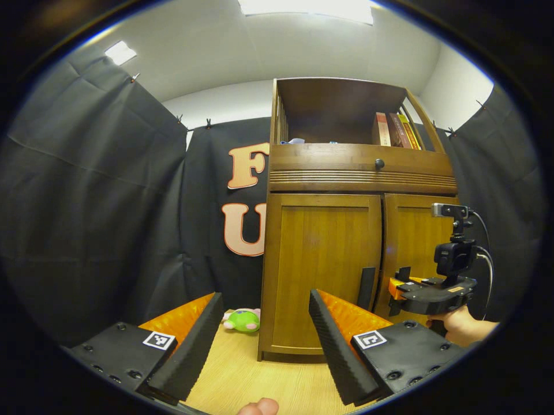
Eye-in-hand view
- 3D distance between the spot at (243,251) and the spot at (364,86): 110.1 cm.
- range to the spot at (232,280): 97.8 cm.
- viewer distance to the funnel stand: Not in the image.
